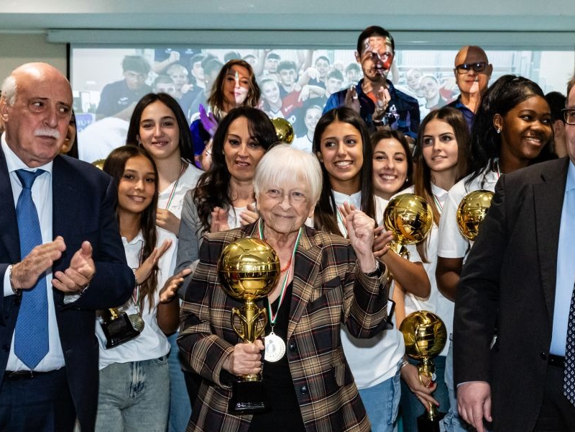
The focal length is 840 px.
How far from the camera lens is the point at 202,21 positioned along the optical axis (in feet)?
25.4

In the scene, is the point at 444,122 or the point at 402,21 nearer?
the point at 444,122

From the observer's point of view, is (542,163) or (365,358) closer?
(542,163)

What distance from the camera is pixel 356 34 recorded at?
7992 mm

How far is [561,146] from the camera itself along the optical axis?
380 cm

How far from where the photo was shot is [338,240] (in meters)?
2.88

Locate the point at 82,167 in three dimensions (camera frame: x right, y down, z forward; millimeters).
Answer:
(-687, -163, 2839)

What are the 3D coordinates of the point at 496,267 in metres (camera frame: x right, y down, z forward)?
(0.68, 0.17, 2.70)

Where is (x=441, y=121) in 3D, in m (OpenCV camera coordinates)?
(0.77, -0.47, 4.16)

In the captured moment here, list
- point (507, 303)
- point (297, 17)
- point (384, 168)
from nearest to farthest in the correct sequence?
1. point (507, 303)
2. point (384, 168)
3. point (297, 17)

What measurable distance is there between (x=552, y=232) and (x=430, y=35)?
227 inches

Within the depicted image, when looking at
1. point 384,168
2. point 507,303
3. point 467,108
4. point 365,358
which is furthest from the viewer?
point 467,108

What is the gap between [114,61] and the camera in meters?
8.09

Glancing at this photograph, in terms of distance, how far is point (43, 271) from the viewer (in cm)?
243

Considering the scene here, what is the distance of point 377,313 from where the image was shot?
266 cm

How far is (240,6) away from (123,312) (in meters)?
4.43

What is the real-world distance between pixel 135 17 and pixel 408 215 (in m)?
4.76

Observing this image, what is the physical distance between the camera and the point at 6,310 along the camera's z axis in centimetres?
257

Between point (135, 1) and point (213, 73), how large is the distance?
1.06 meters

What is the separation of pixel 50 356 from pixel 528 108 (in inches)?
92.2

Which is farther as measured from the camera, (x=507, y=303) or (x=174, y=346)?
(x=174, y=346)

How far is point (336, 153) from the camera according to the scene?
3827 mm

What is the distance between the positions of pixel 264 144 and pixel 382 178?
632 mm
